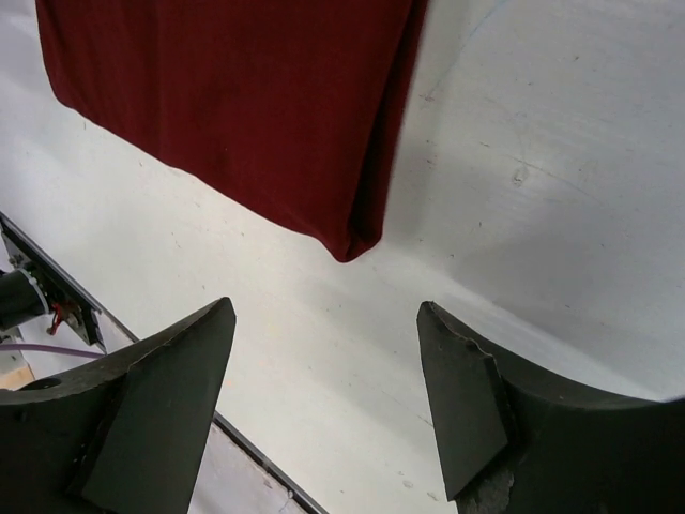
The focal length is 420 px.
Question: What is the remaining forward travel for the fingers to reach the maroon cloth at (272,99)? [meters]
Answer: 0.070 m

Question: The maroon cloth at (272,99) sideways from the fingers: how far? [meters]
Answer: 0.021 m left

